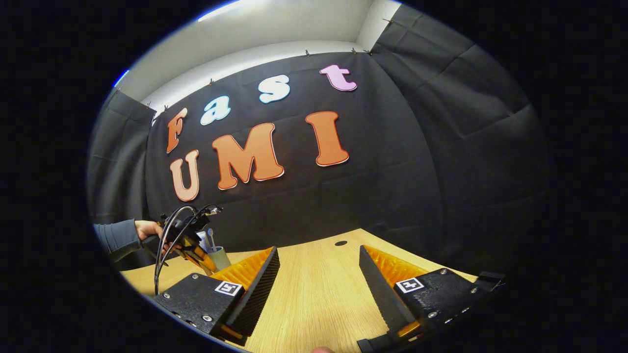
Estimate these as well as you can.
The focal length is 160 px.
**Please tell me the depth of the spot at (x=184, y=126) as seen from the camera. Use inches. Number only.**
27.6

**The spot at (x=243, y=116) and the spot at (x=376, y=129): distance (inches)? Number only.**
26.3

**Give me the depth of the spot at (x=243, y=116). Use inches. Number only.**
27.1

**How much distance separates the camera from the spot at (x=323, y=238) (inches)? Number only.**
28.0

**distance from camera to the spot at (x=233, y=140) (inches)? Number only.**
27.1

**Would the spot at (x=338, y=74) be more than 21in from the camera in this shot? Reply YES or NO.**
YES.

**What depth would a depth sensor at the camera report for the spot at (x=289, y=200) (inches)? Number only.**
27.5

